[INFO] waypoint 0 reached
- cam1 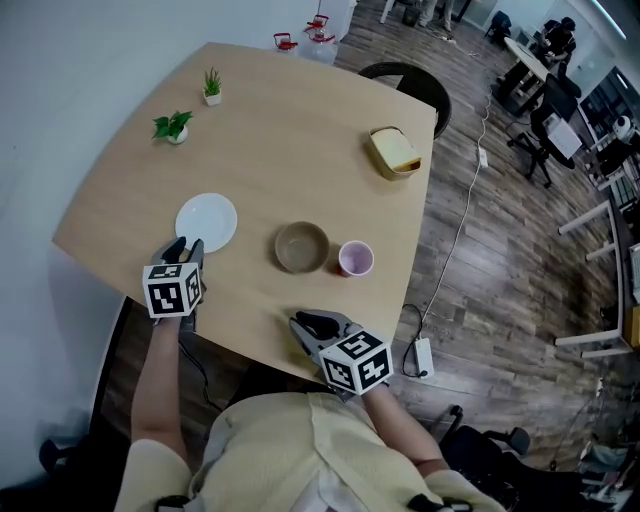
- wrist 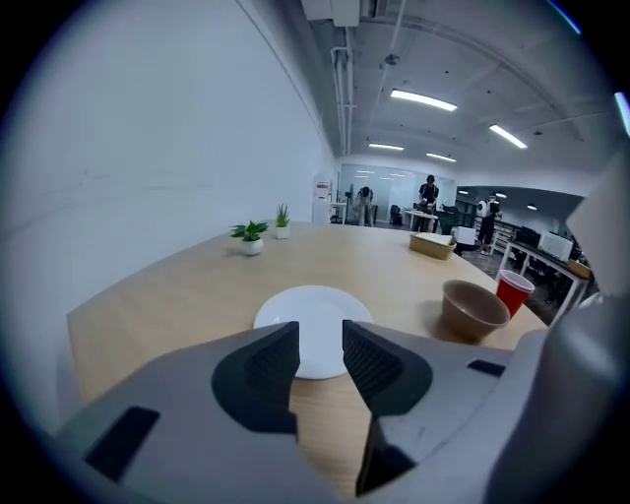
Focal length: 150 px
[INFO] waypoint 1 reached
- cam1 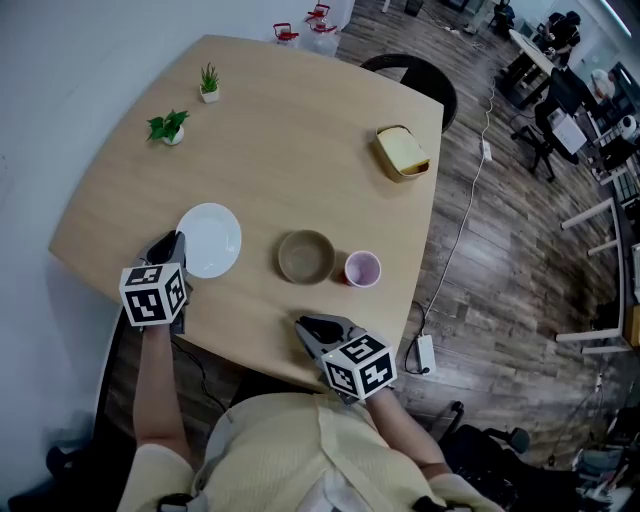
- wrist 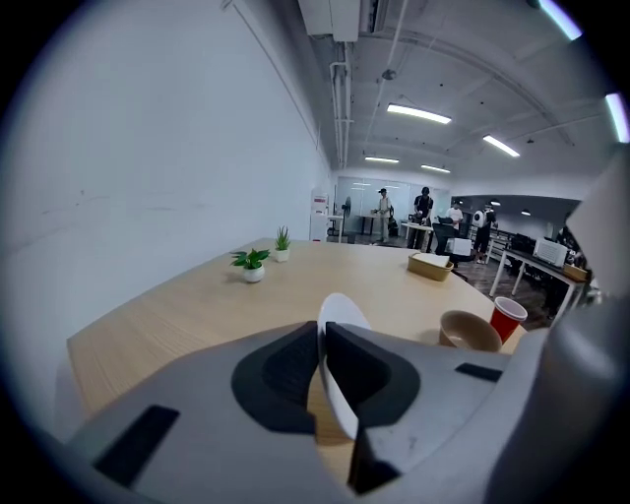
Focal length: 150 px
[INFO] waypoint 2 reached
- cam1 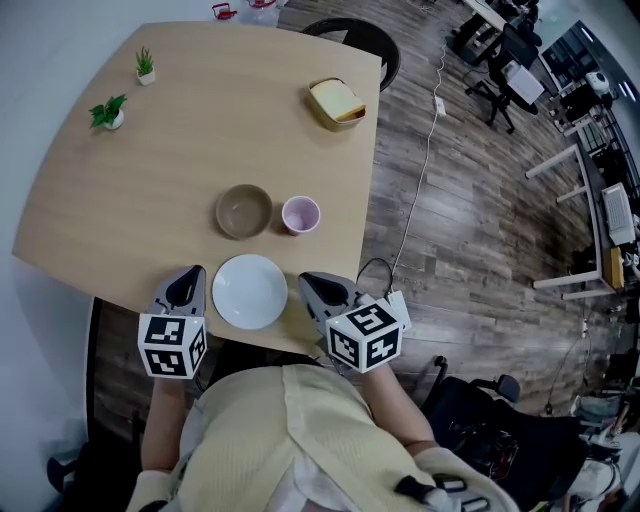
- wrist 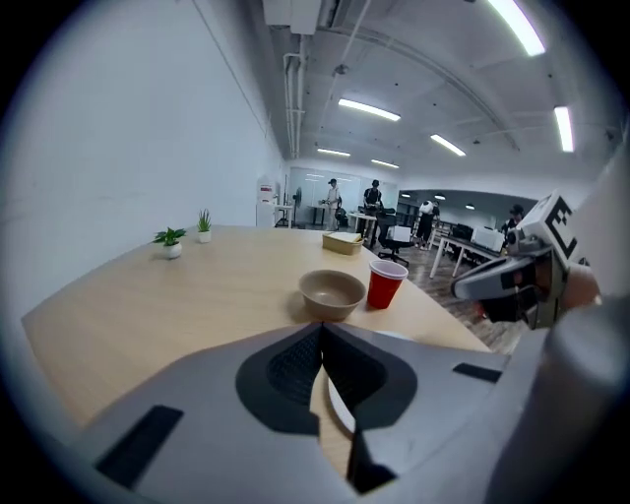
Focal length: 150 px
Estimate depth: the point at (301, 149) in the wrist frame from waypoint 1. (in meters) about 1.723 m
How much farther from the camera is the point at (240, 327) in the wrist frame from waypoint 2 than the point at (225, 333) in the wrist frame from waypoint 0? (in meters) 0.033 m
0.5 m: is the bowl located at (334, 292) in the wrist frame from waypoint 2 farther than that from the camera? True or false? false
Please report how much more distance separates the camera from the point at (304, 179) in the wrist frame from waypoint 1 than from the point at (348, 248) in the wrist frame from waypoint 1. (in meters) about 1.219 m
